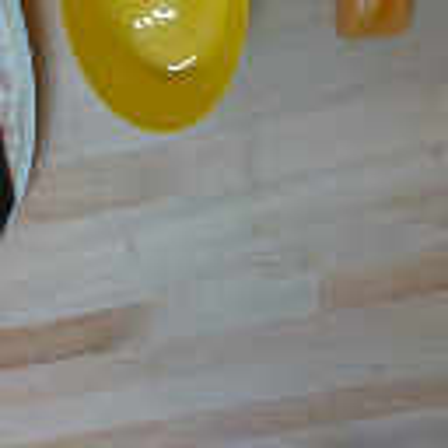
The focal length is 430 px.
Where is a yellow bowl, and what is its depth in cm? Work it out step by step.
Position in the image: (155, 57)
Edge pixels: (78, 66), (236, 66)
Apparent span = 236 − 78 = 158 px
True span ≈ 10.8 cm
Depth = focal length × true span / apparent span = 430 × 10.8 / 158 = 29.4 cm
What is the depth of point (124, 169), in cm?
35.2
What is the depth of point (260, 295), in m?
0.397
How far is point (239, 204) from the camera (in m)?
0.363
